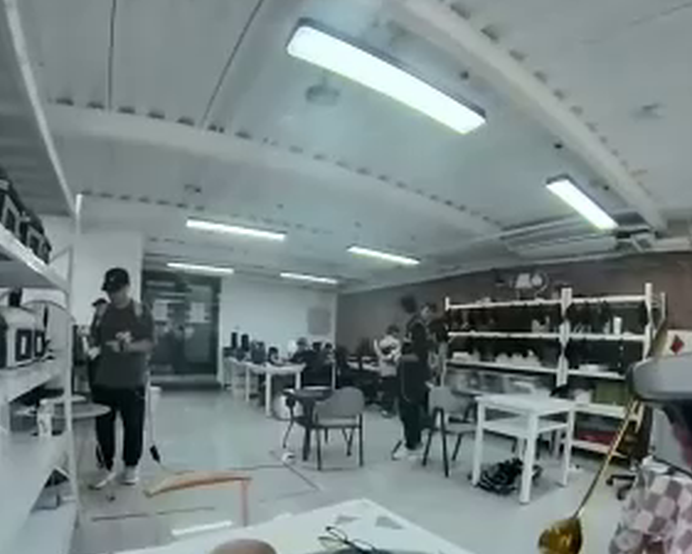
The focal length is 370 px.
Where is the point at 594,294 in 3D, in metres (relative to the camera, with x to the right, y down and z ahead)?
(3.000, 0.094, 4.040)

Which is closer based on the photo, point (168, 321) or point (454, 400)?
point (454, 400)

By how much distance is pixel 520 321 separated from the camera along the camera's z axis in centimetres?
450.2

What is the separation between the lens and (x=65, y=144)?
2957 millimetres

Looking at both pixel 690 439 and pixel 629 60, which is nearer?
pixel 690 439

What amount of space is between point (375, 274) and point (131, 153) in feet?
11.20

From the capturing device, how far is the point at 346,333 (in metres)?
5.15

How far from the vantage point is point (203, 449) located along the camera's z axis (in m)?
3.23

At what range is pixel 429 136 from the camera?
3009 mm

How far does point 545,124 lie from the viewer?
228.2 cm

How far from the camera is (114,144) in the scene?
3080 millimetres

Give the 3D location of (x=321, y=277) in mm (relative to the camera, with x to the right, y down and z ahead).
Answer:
(-342, -7, 5220)

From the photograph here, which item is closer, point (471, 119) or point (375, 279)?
point (471, 119)

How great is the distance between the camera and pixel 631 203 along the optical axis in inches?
123.05

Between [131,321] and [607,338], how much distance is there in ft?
14.78

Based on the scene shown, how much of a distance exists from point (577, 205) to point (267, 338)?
3942mm

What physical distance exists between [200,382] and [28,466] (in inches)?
155.13
